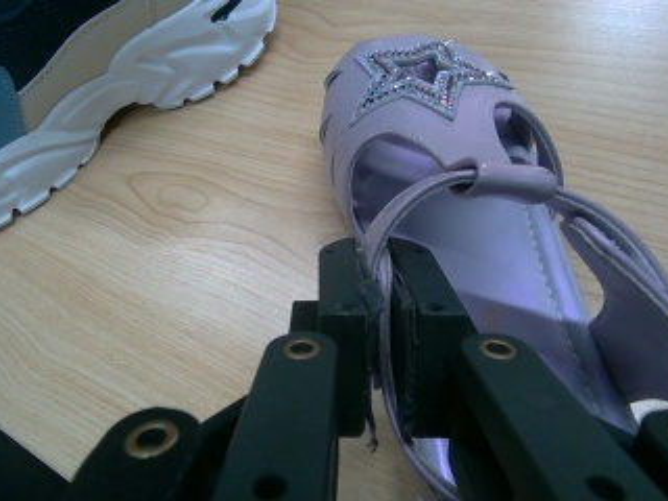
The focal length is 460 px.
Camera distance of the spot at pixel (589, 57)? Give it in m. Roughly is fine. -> 0.19m, roughly.
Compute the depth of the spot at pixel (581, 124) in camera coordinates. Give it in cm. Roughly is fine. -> I'd say 17cm.
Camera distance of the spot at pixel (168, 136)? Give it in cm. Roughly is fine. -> The camera is 21cm from the spot at pixel (168, 136).
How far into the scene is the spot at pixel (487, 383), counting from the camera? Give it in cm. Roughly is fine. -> It's about 6cm away.
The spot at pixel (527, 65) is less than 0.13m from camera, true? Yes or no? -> No.
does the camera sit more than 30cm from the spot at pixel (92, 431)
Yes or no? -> No.
